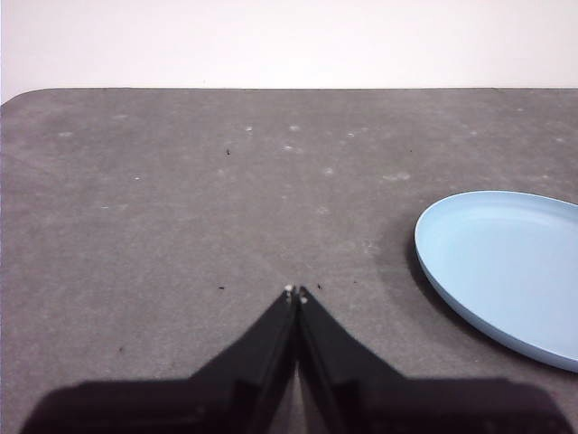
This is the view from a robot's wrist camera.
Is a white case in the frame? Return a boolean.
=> False
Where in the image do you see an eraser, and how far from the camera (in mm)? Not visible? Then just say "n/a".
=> n/a
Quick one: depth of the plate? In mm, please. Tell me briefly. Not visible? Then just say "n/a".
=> The camera depth at the plate is 335 mm.
